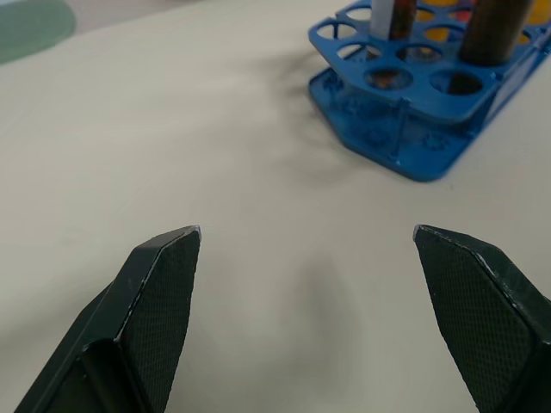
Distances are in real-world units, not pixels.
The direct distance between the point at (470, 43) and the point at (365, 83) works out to 6.5 centimeters.
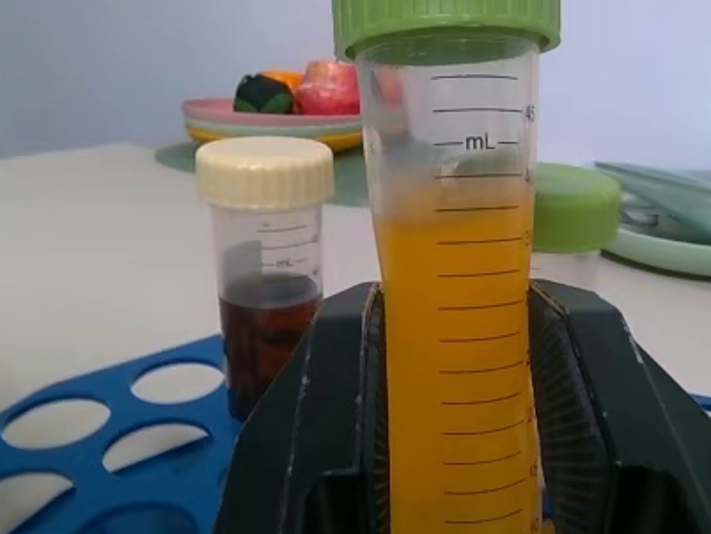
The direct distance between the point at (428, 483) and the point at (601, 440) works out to 4.5 centimeters.
